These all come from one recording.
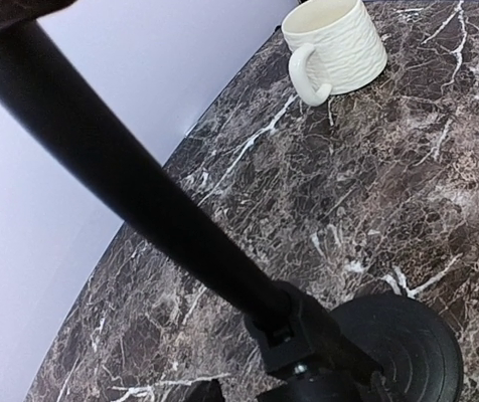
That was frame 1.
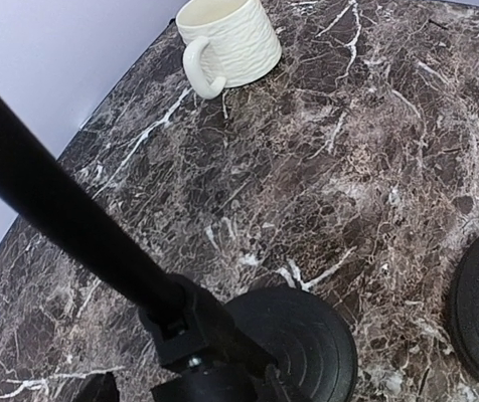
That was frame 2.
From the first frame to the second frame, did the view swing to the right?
yes
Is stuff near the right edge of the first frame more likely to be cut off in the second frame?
no
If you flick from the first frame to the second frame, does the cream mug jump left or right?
left
